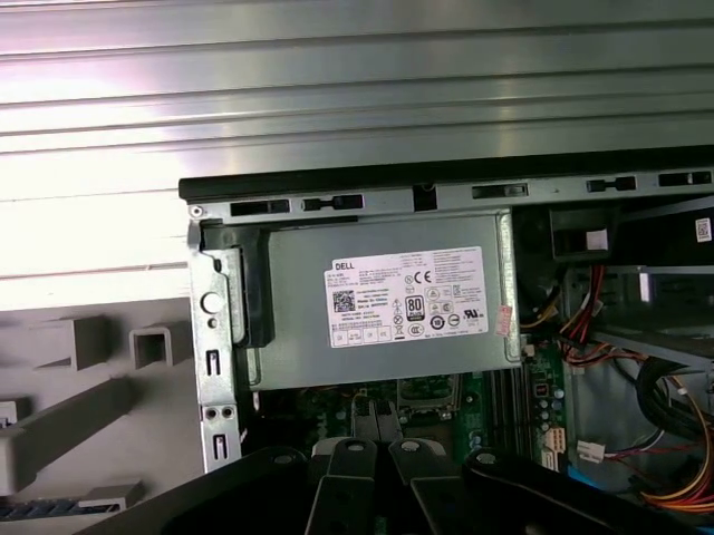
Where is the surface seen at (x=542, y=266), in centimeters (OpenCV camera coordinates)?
(15.8, -0.8, 37.0)

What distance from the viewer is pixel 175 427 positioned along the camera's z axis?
1.189 feet

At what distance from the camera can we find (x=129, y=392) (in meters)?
0.361

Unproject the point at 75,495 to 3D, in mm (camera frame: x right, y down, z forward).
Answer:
(-229, 180, 358)

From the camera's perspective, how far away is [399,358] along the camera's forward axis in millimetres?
216

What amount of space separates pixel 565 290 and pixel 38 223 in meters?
0.441

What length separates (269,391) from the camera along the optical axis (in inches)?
8.54

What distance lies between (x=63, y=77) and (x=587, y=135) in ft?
1.453

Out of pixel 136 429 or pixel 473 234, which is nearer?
pixel 473 234

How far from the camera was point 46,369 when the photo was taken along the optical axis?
0.356 metres

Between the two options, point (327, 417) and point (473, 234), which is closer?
point (473, 234)

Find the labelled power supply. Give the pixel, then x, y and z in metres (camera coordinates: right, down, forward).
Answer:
[391, 301], at (0.018, 0.012, 0.215)

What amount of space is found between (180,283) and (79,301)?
0.279ft

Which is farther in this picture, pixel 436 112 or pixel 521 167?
pixel 436 112

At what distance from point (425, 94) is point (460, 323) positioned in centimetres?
23.4

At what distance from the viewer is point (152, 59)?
0.364m

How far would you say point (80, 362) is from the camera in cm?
32.5

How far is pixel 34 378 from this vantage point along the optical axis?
1.170 feet
